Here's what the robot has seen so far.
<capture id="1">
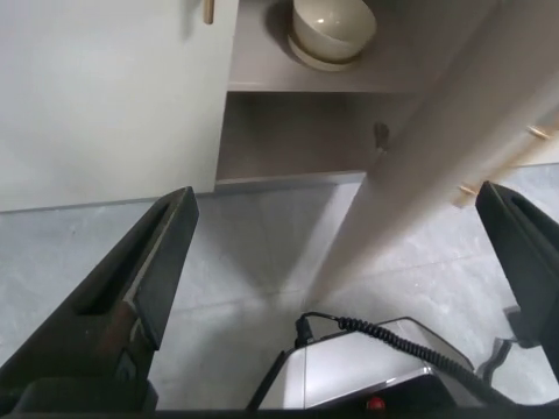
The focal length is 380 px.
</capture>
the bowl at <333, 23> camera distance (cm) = 67
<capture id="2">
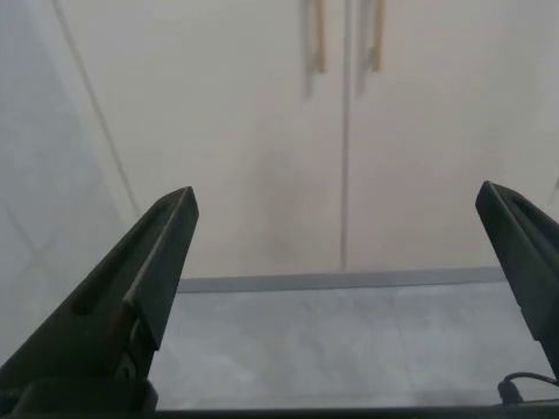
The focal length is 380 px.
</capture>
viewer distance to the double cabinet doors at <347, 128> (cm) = 64
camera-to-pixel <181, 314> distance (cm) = 93
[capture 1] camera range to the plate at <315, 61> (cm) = 65
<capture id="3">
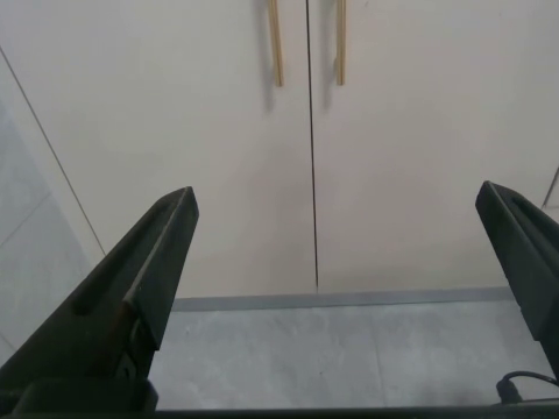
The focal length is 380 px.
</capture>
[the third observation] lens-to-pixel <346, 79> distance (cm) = 52
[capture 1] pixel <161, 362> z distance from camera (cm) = 79
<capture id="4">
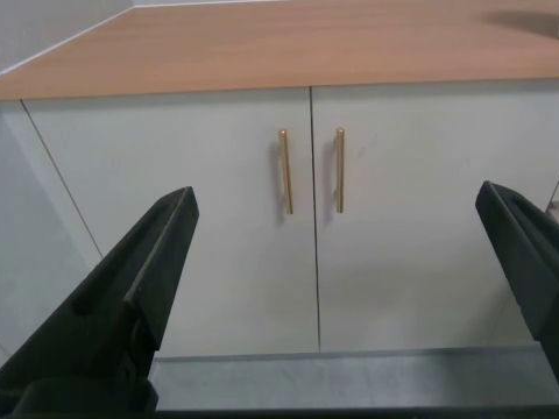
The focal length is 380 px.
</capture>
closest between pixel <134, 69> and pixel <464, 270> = pixel <134, 69>
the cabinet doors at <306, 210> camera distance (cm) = 65
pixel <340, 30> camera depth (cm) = 69
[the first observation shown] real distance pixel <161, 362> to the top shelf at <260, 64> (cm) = 61
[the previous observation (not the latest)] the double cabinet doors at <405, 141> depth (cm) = 58
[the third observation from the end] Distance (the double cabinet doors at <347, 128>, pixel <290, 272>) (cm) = 37
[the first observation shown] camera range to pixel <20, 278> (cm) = 80
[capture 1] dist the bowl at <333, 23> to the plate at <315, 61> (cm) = 8
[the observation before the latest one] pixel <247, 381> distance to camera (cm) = 77
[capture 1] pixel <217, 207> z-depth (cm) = 96
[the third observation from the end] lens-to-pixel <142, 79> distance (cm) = 61
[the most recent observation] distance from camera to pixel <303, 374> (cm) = 98
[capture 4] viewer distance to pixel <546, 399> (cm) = 86
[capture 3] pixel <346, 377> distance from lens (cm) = 76
